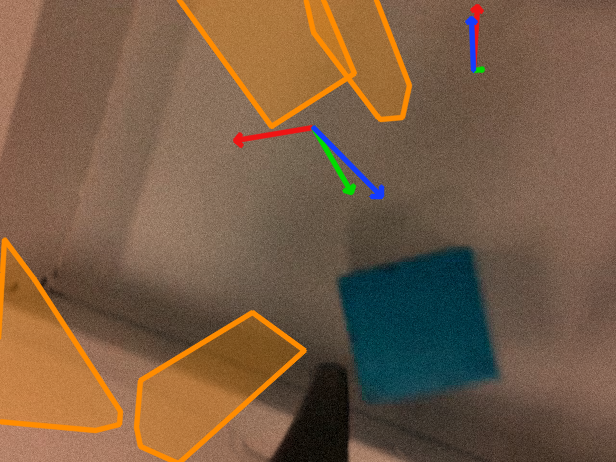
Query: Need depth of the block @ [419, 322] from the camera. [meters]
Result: about 0.212 meters
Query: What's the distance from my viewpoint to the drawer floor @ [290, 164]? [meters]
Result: about 0.274 meters
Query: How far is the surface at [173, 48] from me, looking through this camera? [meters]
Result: about 0.286 meters
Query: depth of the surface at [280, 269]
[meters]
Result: about 0.271 meters
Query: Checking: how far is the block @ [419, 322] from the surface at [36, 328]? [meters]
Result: about 0.156 meters
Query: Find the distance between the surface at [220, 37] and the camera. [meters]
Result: about 0.283 meters
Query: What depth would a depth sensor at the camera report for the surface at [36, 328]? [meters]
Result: about 0.245 meters
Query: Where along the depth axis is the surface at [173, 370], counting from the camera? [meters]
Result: about 0.236 meters
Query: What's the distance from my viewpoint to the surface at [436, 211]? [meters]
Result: about 0.263 meters
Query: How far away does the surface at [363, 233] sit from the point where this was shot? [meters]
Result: about 0.267 meters
